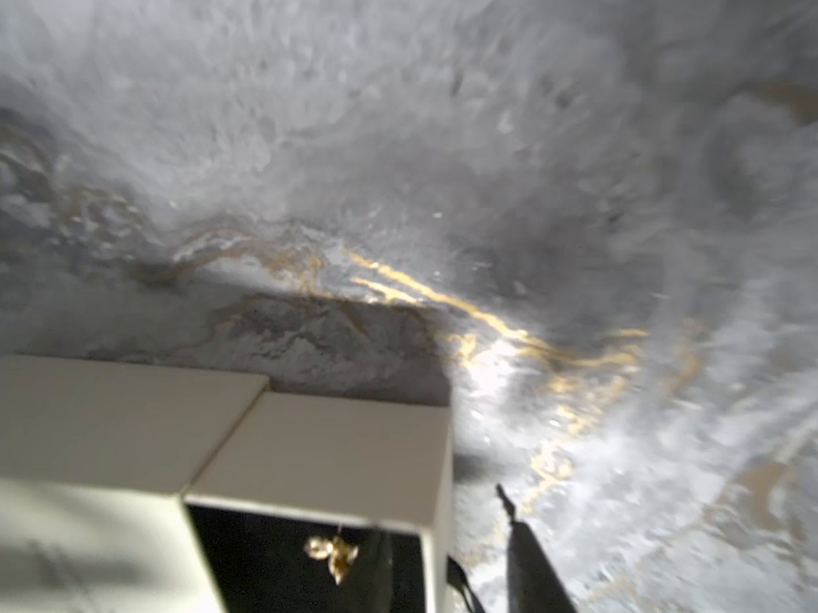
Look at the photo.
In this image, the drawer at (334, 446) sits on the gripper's left.
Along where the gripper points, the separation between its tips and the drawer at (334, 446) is 1 cm.
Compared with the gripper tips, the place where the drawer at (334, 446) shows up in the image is higher.
